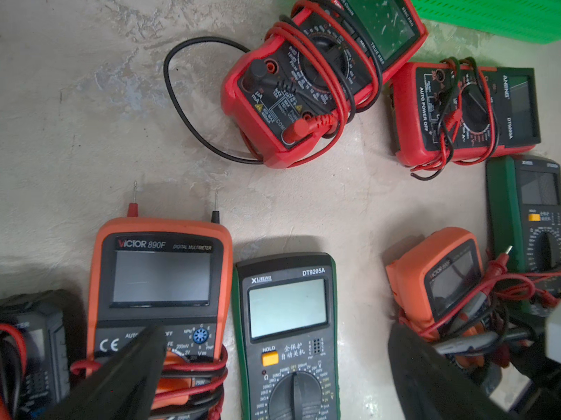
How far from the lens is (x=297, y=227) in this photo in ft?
0.69

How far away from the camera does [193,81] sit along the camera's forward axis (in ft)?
0.61

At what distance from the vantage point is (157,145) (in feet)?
0.58

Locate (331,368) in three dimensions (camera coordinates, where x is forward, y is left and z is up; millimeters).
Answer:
(192, -40, -119)

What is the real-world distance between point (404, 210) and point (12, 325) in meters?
0.30

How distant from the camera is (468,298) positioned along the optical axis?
21.4 centimetres

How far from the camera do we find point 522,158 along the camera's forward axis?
255 mm

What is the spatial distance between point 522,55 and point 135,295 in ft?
1.58

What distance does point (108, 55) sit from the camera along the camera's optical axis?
0.552 feet

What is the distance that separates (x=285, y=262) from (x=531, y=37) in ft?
1.29

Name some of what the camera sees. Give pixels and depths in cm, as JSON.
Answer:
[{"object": "red meter", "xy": [463, 112], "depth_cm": 22.0}, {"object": "orange meter", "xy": [159, 269], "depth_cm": 14.2}, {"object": "green meter", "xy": [288, 309], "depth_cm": 18.2}]

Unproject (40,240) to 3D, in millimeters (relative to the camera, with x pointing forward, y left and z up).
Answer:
(158, 163, -19)

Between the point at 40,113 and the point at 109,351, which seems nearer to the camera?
the point at 109,351

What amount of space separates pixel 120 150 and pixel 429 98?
0.26 metres

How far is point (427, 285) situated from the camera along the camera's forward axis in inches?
8.19

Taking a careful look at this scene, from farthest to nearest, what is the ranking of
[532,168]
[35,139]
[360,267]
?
[532,168] → [360,267] → [35,139]

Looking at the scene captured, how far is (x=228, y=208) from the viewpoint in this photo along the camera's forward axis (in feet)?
0.64

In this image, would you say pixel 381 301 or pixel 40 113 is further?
pixel 381 301
